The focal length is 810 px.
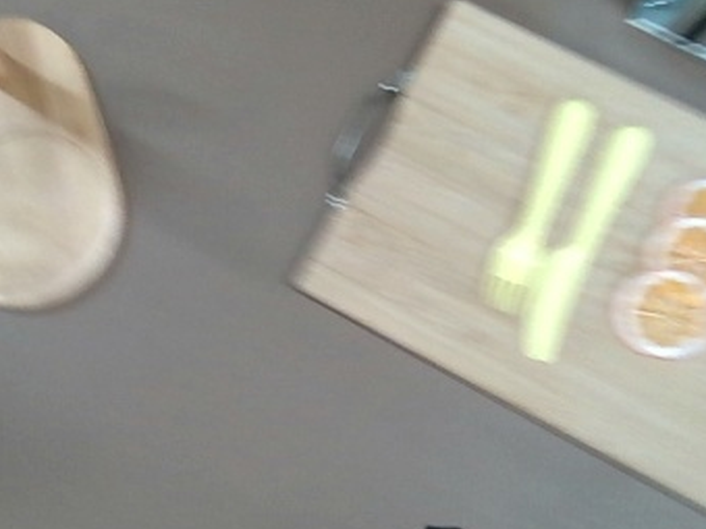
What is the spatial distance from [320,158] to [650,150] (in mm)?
223

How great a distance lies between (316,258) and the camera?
54.7 cm

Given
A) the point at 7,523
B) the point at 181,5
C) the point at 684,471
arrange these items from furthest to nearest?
1. the point at 181,5
2. the point at 684,471
3. the point at 7,523

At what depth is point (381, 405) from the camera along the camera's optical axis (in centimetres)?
54.5

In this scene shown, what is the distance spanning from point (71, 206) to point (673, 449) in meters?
0.429

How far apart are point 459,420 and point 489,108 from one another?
0.214 m

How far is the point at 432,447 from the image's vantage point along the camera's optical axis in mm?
543

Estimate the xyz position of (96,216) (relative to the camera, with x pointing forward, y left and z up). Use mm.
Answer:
(545, 179, 34)

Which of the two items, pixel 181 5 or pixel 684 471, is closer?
pixel 684 471

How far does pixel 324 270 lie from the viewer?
1.790 feet

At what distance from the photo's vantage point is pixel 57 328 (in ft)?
1.754

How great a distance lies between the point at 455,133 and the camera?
1.872 feet

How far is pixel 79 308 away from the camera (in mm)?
539

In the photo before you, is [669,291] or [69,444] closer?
[69,444]

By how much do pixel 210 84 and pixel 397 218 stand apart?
168mm

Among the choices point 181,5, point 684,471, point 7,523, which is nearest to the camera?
point 7,523

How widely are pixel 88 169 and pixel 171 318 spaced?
12.2 centimetres

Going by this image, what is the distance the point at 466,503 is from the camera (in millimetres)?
538

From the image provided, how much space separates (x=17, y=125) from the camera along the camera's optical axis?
552 millimetres

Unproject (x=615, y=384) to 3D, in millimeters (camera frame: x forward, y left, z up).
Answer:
(547, -167, -78)

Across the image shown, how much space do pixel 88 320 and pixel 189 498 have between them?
0.458 ft

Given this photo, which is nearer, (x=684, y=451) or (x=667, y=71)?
(x=684, y=451)

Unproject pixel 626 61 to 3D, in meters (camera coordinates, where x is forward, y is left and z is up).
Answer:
(0.607, -0.192, 0.145)
